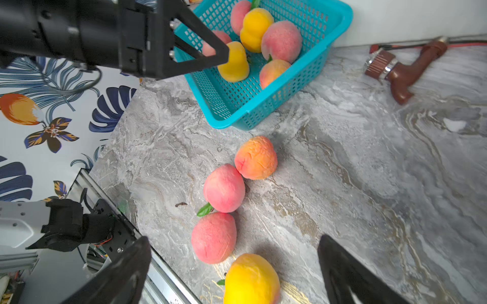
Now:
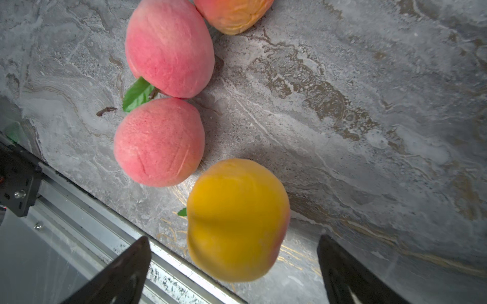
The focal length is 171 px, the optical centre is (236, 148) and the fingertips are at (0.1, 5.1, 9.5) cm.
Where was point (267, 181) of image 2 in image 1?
[269, 274]
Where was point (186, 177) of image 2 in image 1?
[224, 259]
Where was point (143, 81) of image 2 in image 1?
[209, 203]
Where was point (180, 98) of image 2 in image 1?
[226, 213]
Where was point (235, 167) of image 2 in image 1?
[251, 261]
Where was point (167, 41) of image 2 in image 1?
[224, 194]
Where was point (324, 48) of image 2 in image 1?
[304, 193]
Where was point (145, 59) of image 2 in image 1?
[214, 201]
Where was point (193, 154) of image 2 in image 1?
[230, 247]
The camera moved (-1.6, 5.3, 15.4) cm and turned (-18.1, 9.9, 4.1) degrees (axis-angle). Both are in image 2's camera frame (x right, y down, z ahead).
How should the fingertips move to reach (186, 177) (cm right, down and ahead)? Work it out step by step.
Match in image 1: (224, 259)
Lens distortion: small, but non-square pixels can throw off triangulation
Depth by eye ≈ 15.2 cm
Right of the camera ≈ -4.4 cm
Down from the camera ≈ 2.4 cm
From the fingertips = (right, down, depth) − fingertips = (-4.4, 2.4, 15.2) − (0.1, 5.1, 9.5) = (-4.5, -2.7, 5.7) cm
If I closed now, would that point be between the fingertips? no
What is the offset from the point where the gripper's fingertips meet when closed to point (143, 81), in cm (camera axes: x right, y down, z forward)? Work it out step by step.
Match in image 1: (209, 203)
Lens distortion: small, but non-square pixels can throw off triangulation
Depth by eye ≈ 14.7 cm
Right of the camera ≈ -7.9 cm
Down from the camera ≈ -5.4 cm
From the fingertips = (right, down, depth) − fingertips = (-7.9, -5.4, 14.7) − (0.1, 5.1, 9.5) = (-8.0, -10.5, 5.2) cm
If I closed now, would that point be between the fingertips? no
